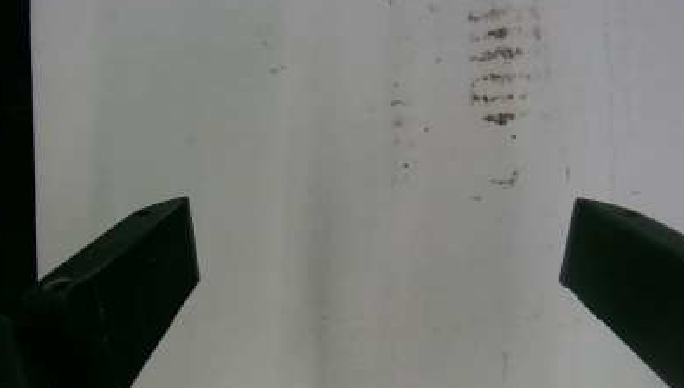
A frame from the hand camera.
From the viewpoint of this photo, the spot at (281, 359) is 19.4 centimetres away.
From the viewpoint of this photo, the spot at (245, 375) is 19.4 centimetres away.
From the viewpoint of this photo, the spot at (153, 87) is 18.9 centimetres away.
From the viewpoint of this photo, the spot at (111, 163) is 18.9 centimetres away.
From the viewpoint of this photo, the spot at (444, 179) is 19.7 centimetres away.
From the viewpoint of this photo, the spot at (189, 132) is 19.1 centimetres away.
